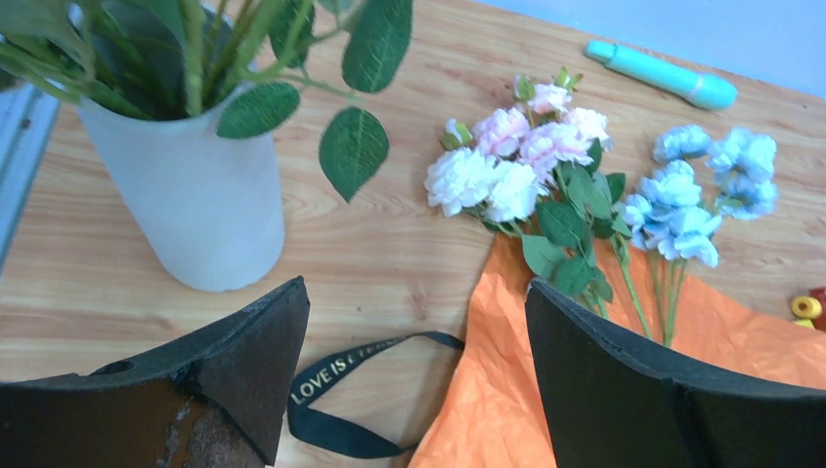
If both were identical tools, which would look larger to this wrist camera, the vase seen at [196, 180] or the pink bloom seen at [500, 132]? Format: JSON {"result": "the vase"}
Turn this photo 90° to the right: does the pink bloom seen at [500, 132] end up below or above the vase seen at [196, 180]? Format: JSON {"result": "below"}
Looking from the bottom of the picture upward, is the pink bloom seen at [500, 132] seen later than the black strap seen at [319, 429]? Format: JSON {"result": "yes"}
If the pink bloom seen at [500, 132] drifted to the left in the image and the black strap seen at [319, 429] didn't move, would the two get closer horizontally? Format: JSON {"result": "yes"}
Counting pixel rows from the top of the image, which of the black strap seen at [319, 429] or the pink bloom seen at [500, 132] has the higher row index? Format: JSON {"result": "the black strap"}
